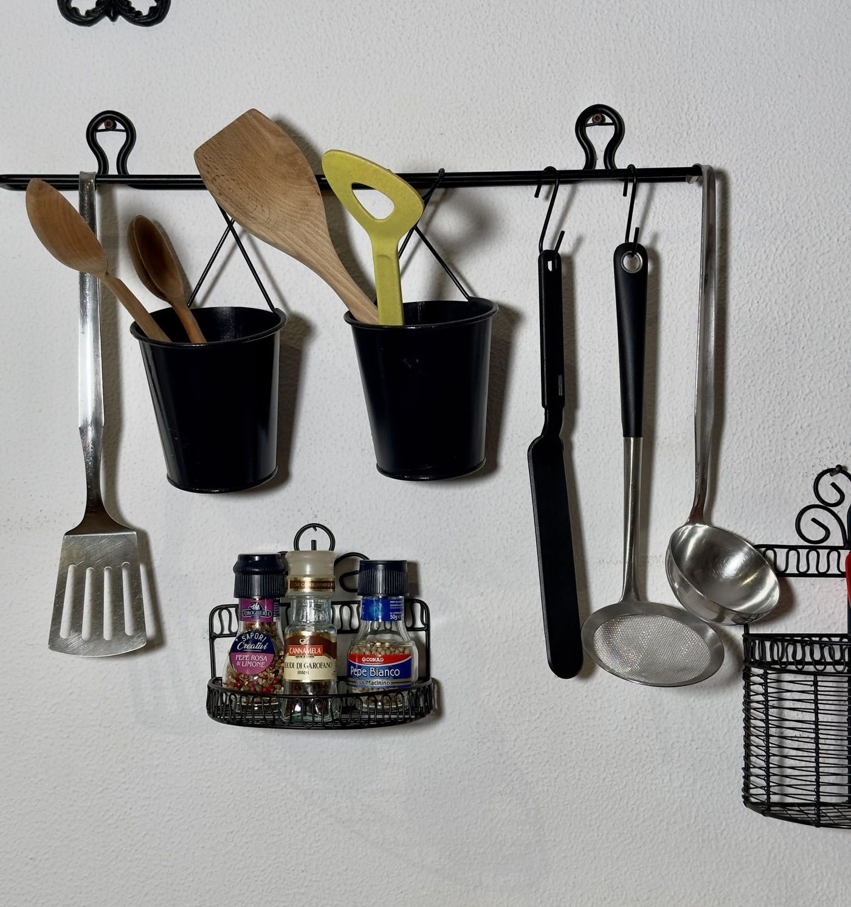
**Question:** Looking at this photo, what's the depth of the black wire basket at (799, 726)? Reply in plain English.
**Answer:** Measured from the camera, the black wire basket at (799, 726) is 0.953m away.

**Question:** Report the depth value at the surface at (566, 745). Reply in plain English.
**Answer:** The depth at the surface at (566, 745) is 0.962m.

**Question:** distance between the surface at (188, 515) and the black wire basket at (799, 726)? Reply in plain English.
**Answer:** In the real scene, the surface at (188, 515) and the black wire basket at (799, 726) are separated by 0.465m, point to point.

**Question:** What distance separates the black plastic spatula at (554, 489) from the camera? Reply in plain English.
**Answer:** From the lens, the black plastic spatula at (554, 489) is about 0.927m away.

**Question:** Quick one: depth of the stainless steel slotted spatula at (98, 533)? Reply in plain English.
**Answer:** The stainless steel slotted spatula at (98, 533) sits 0.933m from the camera.

